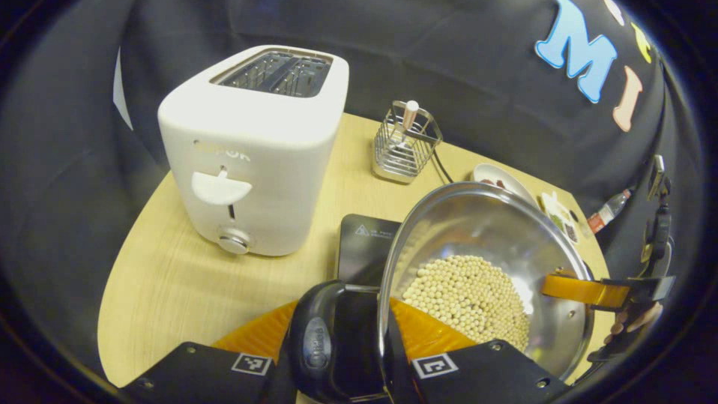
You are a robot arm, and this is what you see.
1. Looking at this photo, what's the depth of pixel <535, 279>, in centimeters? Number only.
21.8
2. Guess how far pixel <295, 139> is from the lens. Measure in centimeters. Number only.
11.4
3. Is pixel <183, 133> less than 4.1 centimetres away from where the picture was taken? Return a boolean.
False
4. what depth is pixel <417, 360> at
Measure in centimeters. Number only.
7.0
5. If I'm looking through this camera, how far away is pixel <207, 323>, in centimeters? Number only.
15.4
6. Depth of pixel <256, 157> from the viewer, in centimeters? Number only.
11.5
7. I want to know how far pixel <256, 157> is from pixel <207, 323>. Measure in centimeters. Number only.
17.3
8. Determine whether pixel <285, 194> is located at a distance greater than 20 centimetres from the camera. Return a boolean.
False
